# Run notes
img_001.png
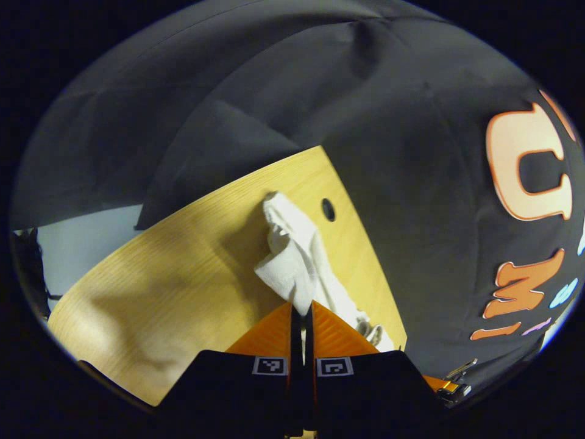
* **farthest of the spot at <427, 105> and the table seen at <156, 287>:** The spot at <427, 105>
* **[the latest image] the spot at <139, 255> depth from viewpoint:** 12.3 centimetres
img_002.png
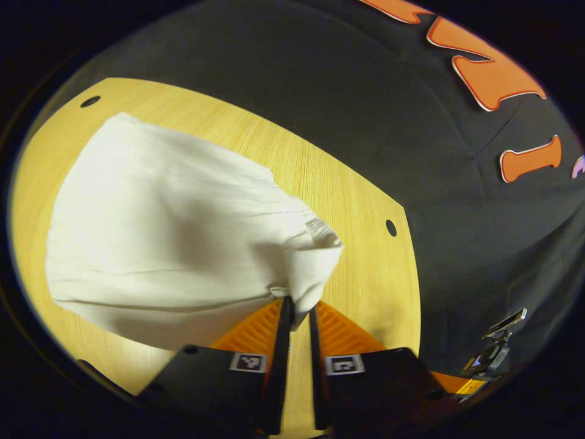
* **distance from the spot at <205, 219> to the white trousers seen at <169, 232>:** 3.3 centimetres
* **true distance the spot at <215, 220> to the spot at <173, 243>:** 4.2 centimetres
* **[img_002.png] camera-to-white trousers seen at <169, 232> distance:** 12.8 centimetres
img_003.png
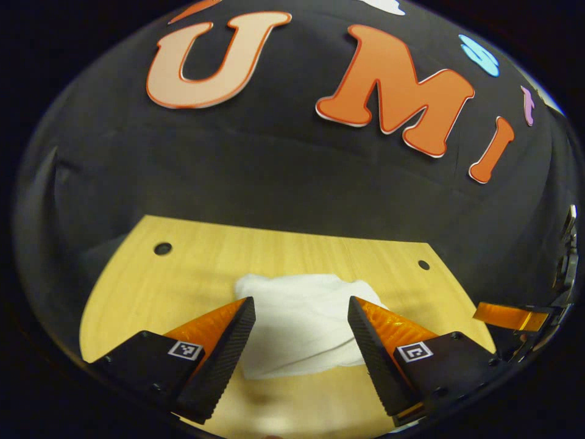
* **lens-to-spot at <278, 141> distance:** 33.2 centimetres
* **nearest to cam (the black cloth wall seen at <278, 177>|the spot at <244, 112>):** The spot at <244, 112>
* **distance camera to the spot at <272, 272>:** 38.7 centimetres
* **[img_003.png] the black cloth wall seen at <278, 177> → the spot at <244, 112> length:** 16.2 centimetres
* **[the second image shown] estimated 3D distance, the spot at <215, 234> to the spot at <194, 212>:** 2.8 centimetres
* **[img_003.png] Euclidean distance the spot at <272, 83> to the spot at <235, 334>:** 37.1 centimetres
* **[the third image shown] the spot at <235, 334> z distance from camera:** 9.0 centimetres
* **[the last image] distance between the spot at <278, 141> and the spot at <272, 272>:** 29.0 centimetres
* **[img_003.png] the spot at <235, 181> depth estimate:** 38.5 centimetres
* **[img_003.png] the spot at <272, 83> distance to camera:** 25.0 centimetres
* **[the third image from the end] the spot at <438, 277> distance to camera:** 39.3 centimetres
